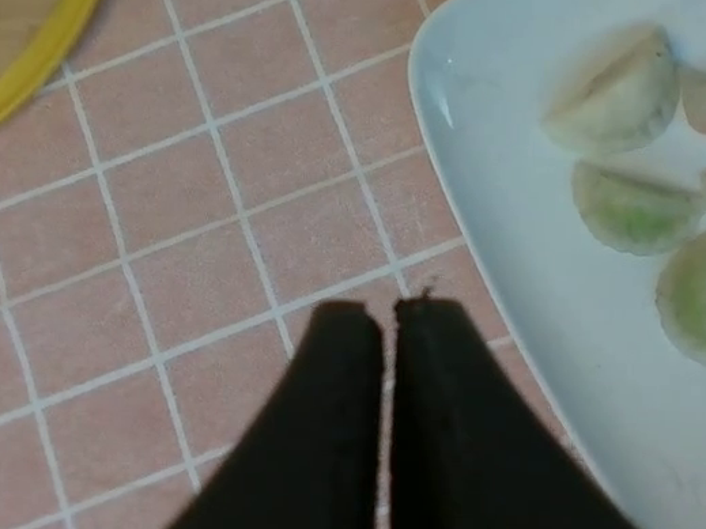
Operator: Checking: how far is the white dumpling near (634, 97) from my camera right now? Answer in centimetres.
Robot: 44.5
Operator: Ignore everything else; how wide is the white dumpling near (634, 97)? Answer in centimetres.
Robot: 3.1
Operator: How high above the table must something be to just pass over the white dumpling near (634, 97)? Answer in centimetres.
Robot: 2.7
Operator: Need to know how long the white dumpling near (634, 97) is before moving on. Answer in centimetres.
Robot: 5.0
